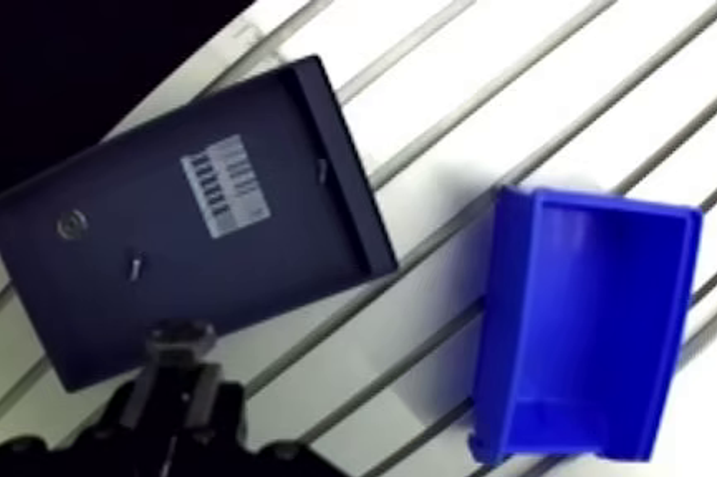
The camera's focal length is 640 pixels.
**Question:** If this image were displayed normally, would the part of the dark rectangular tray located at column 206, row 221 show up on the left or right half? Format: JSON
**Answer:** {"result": "left"}

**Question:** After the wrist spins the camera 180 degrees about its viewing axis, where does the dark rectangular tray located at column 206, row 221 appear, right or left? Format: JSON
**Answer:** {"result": "right"}

